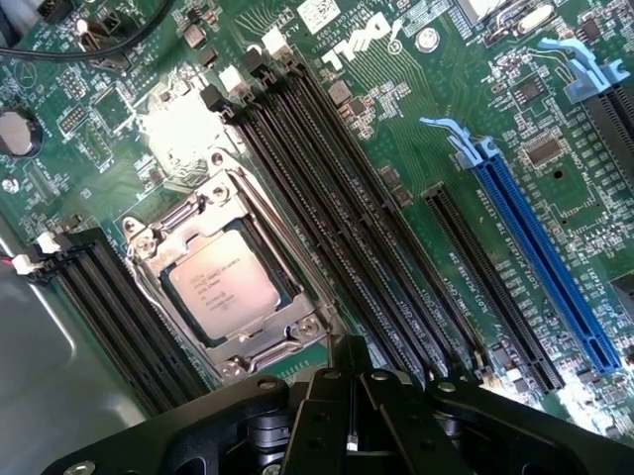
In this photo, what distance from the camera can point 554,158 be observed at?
0.138 m

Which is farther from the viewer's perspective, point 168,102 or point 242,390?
point 168,102

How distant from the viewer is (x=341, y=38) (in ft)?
0.477

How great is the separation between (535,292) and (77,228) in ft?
0.688

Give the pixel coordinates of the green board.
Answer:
(436,118)

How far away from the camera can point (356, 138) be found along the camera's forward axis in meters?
0.152

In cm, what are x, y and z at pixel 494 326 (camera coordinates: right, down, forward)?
(7.2, 3.4, 15.6)

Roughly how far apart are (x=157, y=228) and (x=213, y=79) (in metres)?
0.070

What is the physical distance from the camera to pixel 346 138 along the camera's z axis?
0.149 meters

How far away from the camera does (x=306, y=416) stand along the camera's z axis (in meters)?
0.086

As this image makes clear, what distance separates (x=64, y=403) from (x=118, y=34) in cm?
16.8

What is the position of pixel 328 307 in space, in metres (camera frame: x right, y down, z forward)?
(0.005, 0.028, 0.167)

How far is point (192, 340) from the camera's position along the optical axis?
0.612 feet

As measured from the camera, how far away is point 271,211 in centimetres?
16.4

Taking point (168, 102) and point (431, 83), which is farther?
point (168, 102)

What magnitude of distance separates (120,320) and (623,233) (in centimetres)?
22.1

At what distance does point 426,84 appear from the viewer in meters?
0.142
